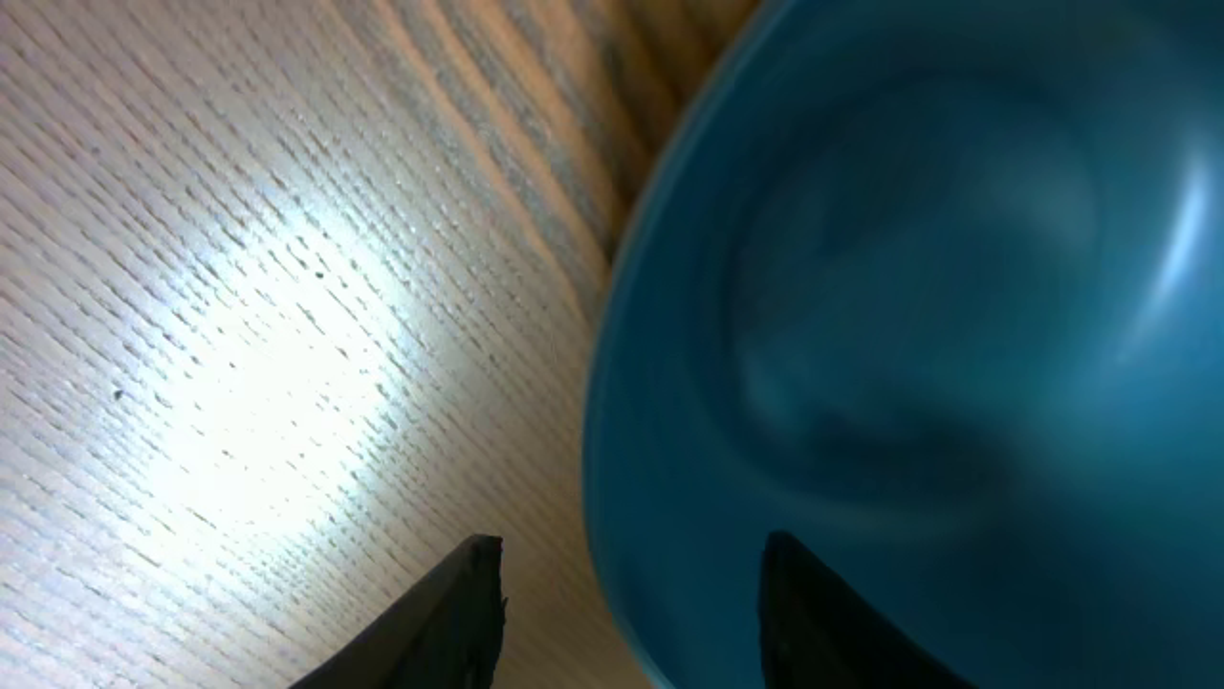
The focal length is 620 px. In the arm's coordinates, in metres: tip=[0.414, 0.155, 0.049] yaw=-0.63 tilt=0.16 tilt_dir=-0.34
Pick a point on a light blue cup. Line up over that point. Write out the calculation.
Light blue cup: pixel (907, 379)
Spot straight below the gripper: (576, 387)
Gap right in the picture ≈ 0.081 m
Gap up in the picture ≈ 0.001 m
Picture right, in the arm's axes = (cos(yaw), sin(yaw)) = (cos(-0.63), sin(-0.63)) = (0.808, -0.589)
Picture up, in the arm's axes = (-sin(yaw), cos(yaw)) = (0.589, 0.808)
Move = gap right × picture right + gap up × picture up = 0.081 × (0.808, -0.589) + 0.001 × (0.589, 0.808) = (0.066, -0.047) m
New position = tip + move = (0.414, 0.155) + (0.066, -0.047) = (0.480, 0.108) m
Length of the move = √(0.066² + (-0.047)²) = 0.081 m
Lined up to begin with (within 0.02 m)? 0.081 ≥ 0.02, so no
